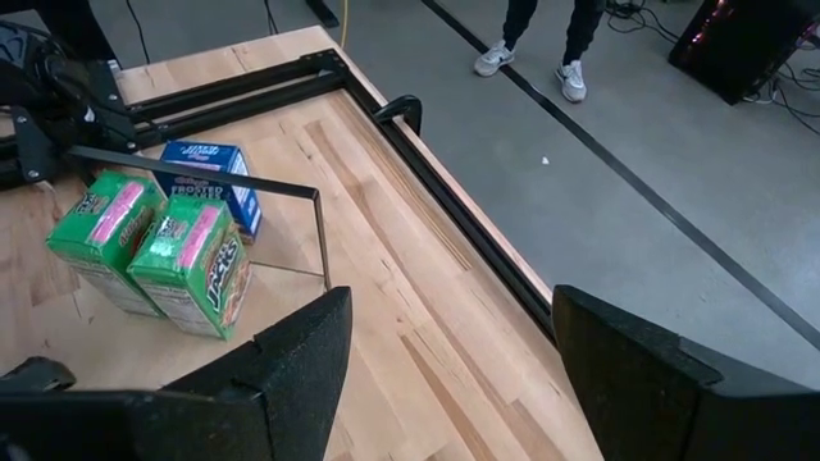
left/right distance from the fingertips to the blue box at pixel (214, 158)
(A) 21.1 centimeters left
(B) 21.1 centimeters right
(A)
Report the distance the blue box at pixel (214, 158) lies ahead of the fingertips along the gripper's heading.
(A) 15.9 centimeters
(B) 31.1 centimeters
(B)
